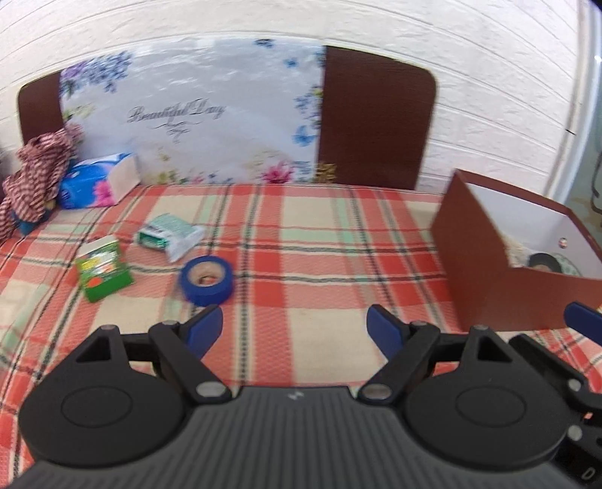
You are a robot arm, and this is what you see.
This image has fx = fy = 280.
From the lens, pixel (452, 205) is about 0.315 metres away.
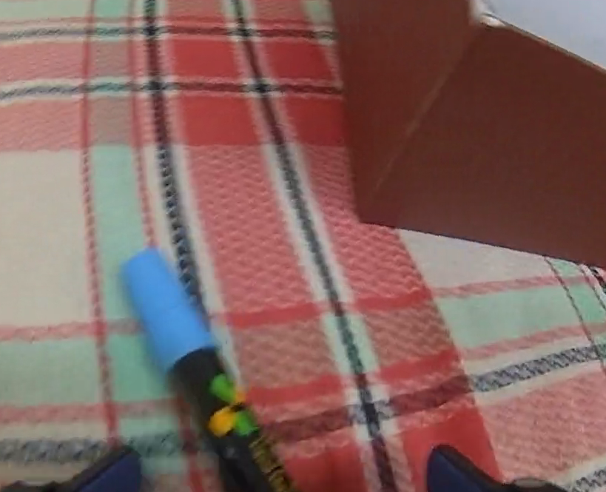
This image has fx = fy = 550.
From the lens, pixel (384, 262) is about 0.213 metres away.
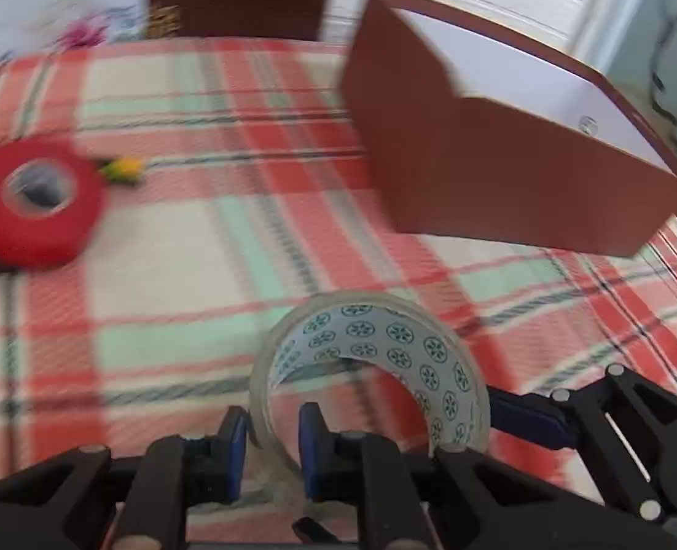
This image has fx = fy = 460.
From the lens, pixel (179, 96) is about 0.328 metres away.
